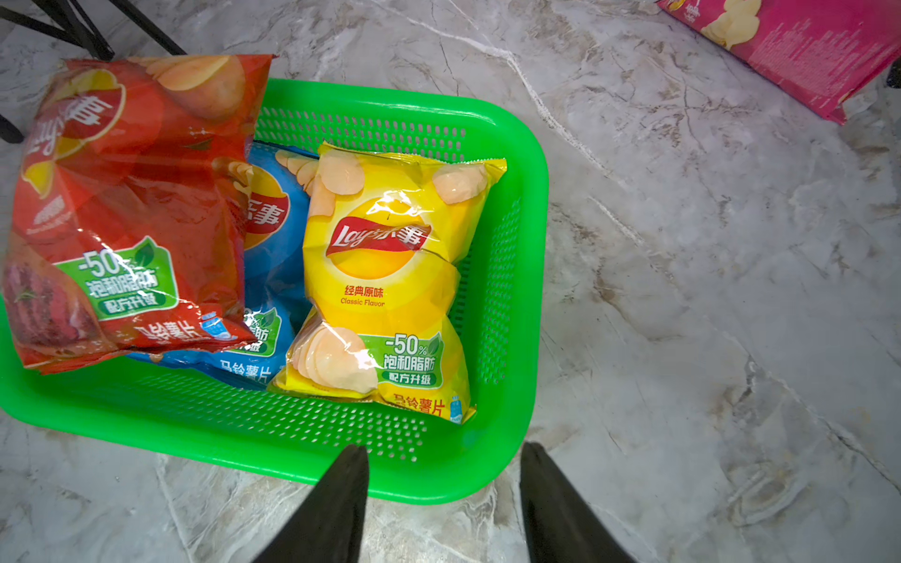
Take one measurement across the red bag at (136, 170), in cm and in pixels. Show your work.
True size: about 16.7 cm
Opposite edges: (126, 353), (143, 59)
Apparent size = sqrt((143 - 126)^2 + (353 - 59)^2) = 294 px
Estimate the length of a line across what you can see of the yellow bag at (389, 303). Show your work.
True size: about 18.3 cm
Opposite edges: (372, 400), (416, 156)
Apparent size = sqrt((416 - 372)^2 + (400 - 156)^2) = 248 px
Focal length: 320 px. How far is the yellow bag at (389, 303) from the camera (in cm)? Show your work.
Depth = focal length * true size / apparent size = 320 * 18.3 / 248 = 23.6 cm
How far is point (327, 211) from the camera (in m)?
0.249
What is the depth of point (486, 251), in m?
0.289
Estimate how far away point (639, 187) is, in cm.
33.2
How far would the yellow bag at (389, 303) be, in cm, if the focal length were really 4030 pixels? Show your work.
Depth = focal length * true size / apparent size = 4030 * 18.3 / 248 = 297.4 cm
